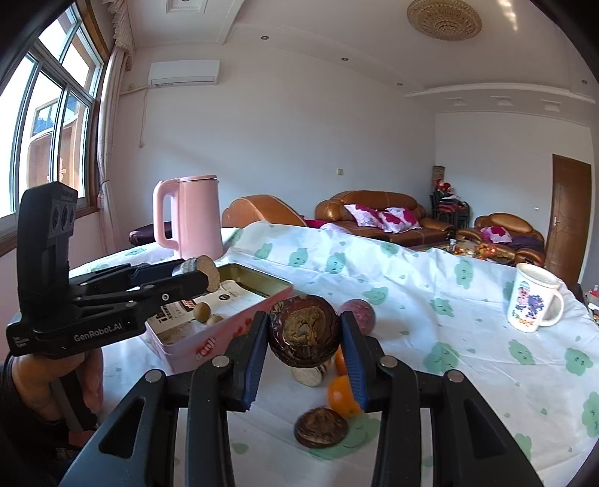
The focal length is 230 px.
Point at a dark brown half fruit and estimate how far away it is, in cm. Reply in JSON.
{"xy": [304, 337], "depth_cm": 10.1}
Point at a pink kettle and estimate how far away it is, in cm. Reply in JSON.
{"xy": [194, 203], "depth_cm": 49.4}
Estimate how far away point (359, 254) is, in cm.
49.5
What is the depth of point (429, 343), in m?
0.25
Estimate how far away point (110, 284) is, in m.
0.15
